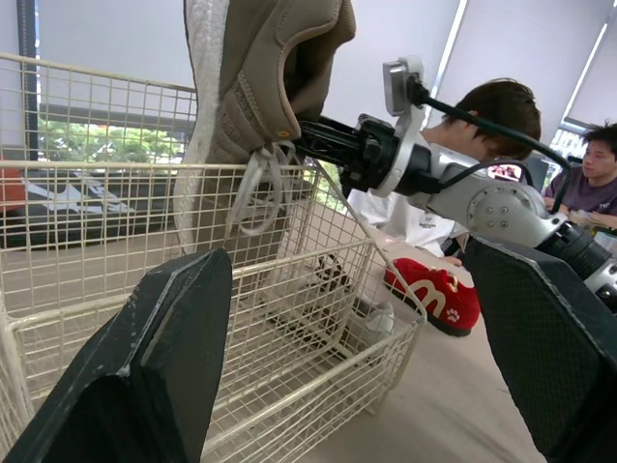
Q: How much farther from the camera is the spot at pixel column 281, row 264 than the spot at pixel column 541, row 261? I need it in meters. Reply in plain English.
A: The spot at pixel column 281, row 264 sits 0.164m further back.
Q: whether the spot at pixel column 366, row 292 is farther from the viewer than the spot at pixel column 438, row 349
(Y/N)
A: Y
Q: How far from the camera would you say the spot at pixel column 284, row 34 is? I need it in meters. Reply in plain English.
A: 0.217m or so.
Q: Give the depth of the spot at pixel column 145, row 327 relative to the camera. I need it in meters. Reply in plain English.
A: The depth is 0.060m.
